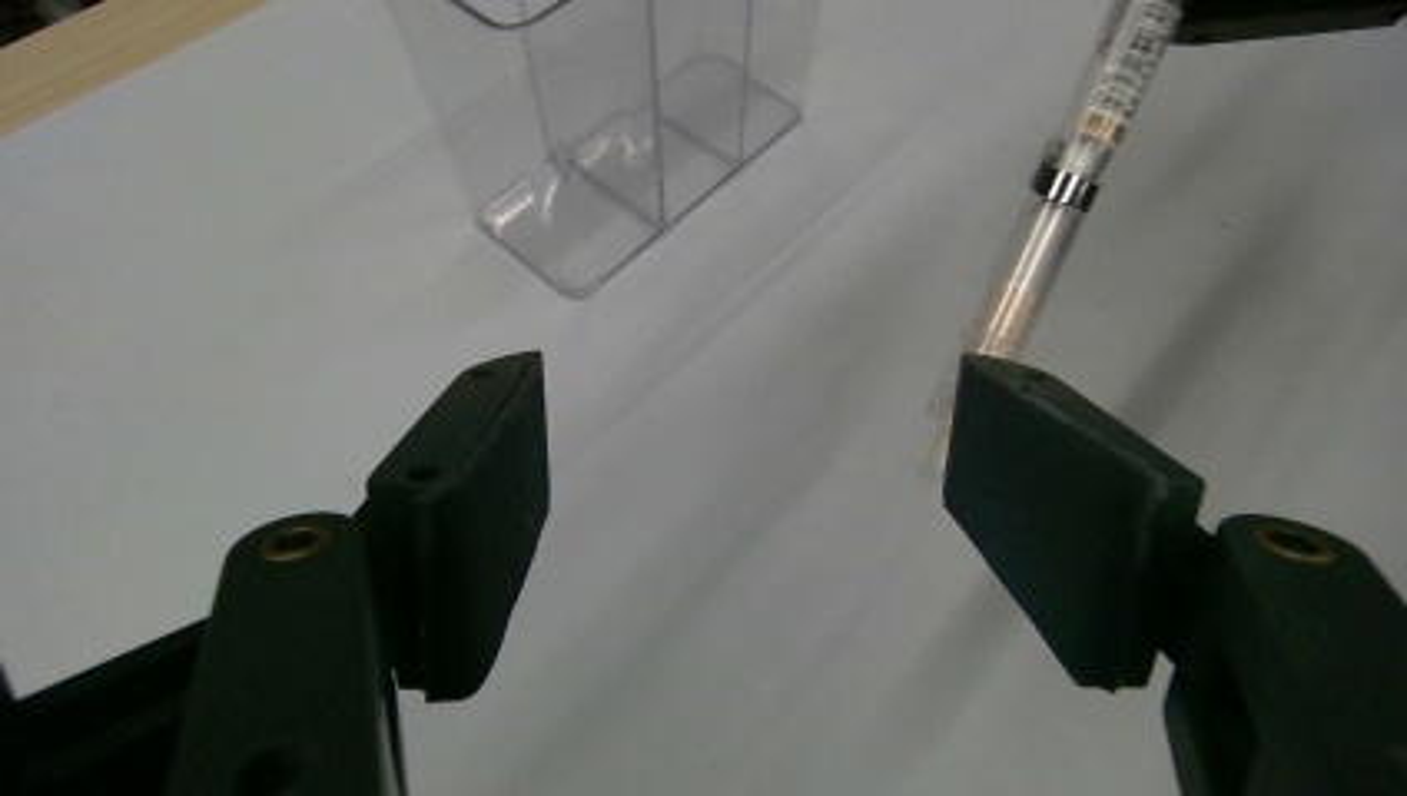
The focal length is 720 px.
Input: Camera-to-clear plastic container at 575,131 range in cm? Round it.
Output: 19 centimetres from the camera.
